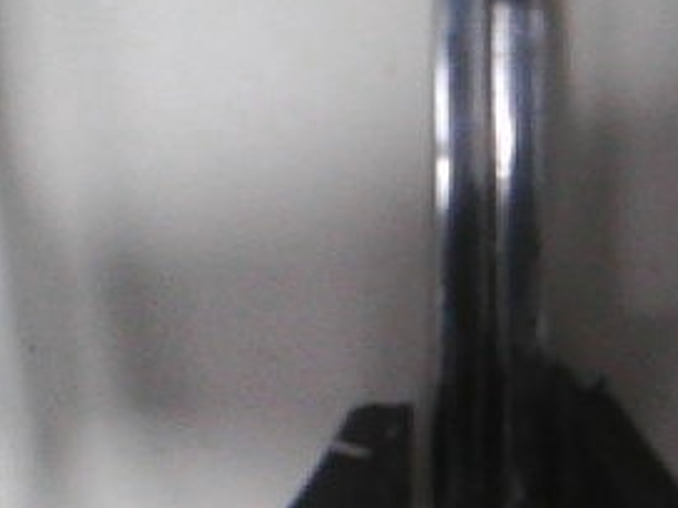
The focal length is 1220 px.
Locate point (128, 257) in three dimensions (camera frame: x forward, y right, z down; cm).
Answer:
(12.7, -2.1, 0.0)

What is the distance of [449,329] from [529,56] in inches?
1.10

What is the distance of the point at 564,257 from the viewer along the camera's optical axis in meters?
0.119

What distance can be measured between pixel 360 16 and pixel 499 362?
0.036 m

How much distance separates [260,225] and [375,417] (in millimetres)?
24

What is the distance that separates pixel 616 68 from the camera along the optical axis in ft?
0.368

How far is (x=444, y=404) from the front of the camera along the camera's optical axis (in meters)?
0.121

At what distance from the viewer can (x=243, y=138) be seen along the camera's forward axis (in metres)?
0.120

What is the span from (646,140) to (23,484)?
75 millimetres

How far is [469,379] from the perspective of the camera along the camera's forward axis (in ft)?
0.393

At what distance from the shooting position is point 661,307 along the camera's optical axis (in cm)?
11.9

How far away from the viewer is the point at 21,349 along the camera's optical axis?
0.433 feet

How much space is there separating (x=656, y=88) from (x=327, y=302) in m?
0.039

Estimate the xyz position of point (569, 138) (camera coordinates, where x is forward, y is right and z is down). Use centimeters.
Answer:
(11.5, 2.2, -1.1)

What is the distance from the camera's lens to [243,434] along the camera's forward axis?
0.131 metres

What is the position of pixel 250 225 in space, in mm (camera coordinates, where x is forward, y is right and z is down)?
(123, -9, -3)

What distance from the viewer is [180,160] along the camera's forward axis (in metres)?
0.122

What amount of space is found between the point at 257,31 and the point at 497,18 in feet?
0.075
